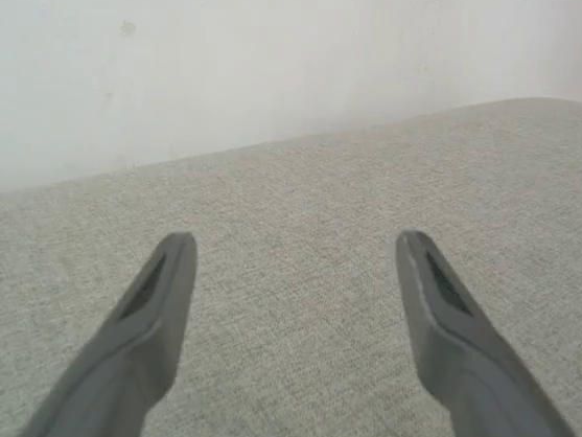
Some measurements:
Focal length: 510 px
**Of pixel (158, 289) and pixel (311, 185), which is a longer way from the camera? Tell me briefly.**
Farther: pixel (311, 185)

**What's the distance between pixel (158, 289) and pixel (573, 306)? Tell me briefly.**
It comes to 17 centimetres.

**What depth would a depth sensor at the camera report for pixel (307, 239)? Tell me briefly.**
Pixel (307, 239) sits about 23 centimetres away.

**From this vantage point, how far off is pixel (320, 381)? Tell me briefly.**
The camera is 16 centimetres from pixel (320, 381).

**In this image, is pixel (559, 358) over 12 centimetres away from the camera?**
yes

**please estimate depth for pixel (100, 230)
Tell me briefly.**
Looks like 23 centimetres.

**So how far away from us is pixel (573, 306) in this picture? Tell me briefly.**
Roughly 20 centimetres from the viewpoint.

